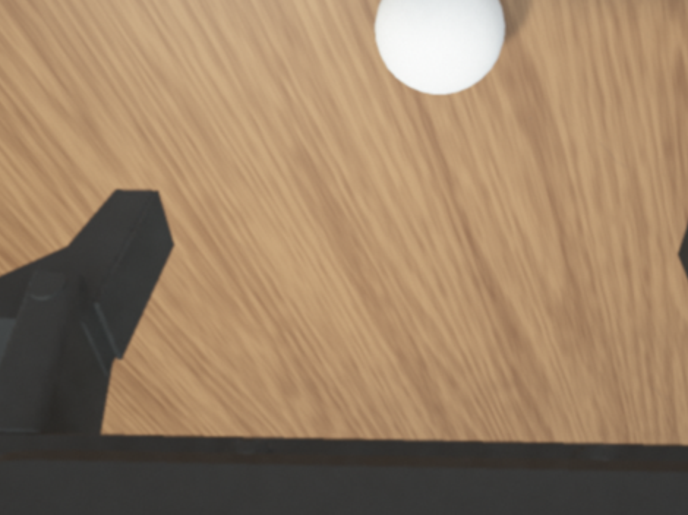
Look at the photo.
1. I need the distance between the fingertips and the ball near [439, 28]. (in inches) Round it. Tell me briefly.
Estimated at 3 inches.
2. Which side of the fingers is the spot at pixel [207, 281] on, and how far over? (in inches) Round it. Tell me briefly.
Something like 4 inches to the left.
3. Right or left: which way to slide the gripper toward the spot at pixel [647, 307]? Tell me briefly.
Hmm, right.
